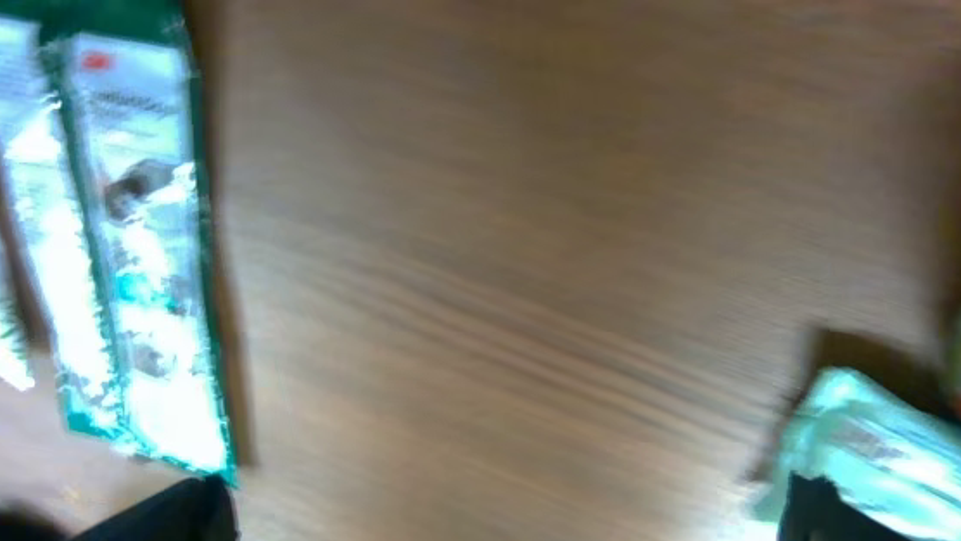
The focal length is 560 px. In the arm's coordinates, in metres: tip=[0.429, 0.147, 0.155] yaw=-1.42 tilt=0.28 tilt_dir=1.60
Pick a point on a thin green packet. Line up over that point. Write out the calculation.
Thin green packet: pixel (929, 481)
Where the gripper would land: (599, 251)
Error right in the image ≈ 0.128 m
Error up in the image ≈ -0.066 m
Image right, in the arm's axes = (cos(yaw), sin(yaw)) = (cos(-1.42), sin(-1.42)) = (0.150, -0.989)
Image up, in the arm's axes = (-sin(yaw), cos(yaw)) = (0.989, 0.150)
Move = error right × image right + error up × image up = 0.128 × (0.150, -0.989) + (-0.066) × (0.989, 0.150) = (-0.046, -0.136) m
New position = tip + move = (0.429, 0.147) + (-0.046, -0.136) = (0.383, 0.011) m
Length of the move = √((-0.046)² + (-0.136)²) = 0.144 m
Lined up to begin with (within 0.02 m)? 0.144 ≥ 0.02, so no
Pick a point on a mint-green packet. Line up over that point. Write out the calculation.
Mint-green packet: pixel (113, 52)
Where the gripper would land: (599, 251)
Error right in the image ≈ -0.229 m
Error up in the image ≈ 0.078 m
Image right, in the arm's axes = (cos(yaw), sin(yaw)) = (cos(-1.42), sin(-1.42)) = (0.150, -0.989)
Image up, in the arm's axes = (-sin(yaw), cos(yaw)) = (0.989, 0.150)
Move = error right × image right + error up × image up = -0.229 × (0.150, -0.989) + 0.078 × (0.989, 0.150) = (0.043, 0.238) m
New position = tip + move = (0.429, 0.147) + (0.043, 0.238) = (0.472, 0.385) m
Length of the move = √(0.043² + 0.238²) = 0.242 m
Lined up to begin with (within 0.02 m)? 0.242 ≥ 0.02, so no
